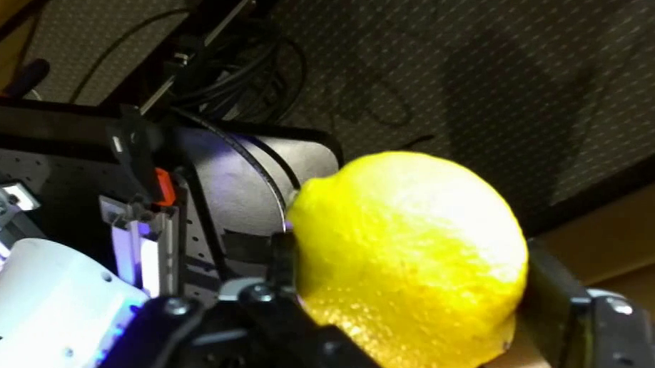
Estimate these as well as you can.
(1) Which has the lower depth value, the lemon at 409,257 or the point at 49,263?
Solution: the lemon at 409,257
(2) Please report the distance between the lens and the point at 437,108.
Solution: 1281 mm
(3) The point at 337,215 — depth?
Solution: 151 mm
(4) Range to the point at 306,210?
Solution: 158 mm
